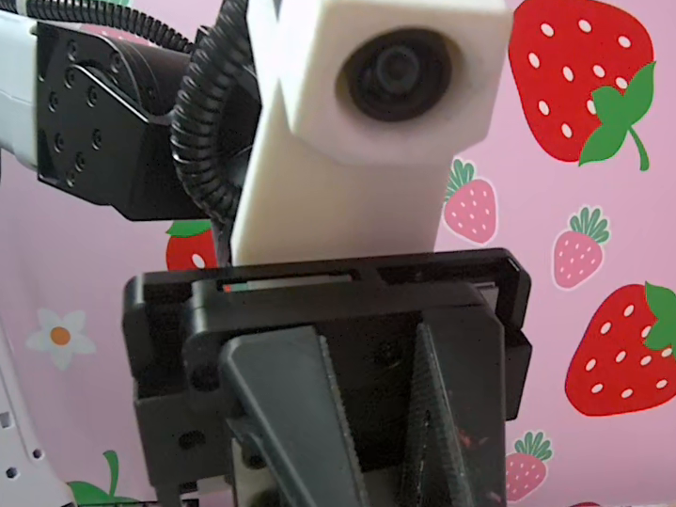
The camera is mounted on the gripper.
Prompt: For this image, determine the depth of the point at [400, 434]. Round it.
Response: 0.17 m

Prompt: Which is further into the scene, the point at [187, 437] or the point at [340, 448]?
Response: The point at [187, 437]

Prompt: Can you tell how far the point at [390, 214] is from the camera? Round it.
Response: 0.15 m

Prompt: Say the depth of the point at [419, 199]. Round it.
Response: 0.15 m

Prompt: Distance of the point at [400, 438] from the lens? Round it.
Response: 0.17 m

Prompt: Estimate the distance from the camera to the point at [35, 269]. Round it.
Response: 0.73 m

Prompt: Find the real distance, not the image one, between the point at [400, 434] and the point at [35, 269]. Round it.
Response: 0.65 m

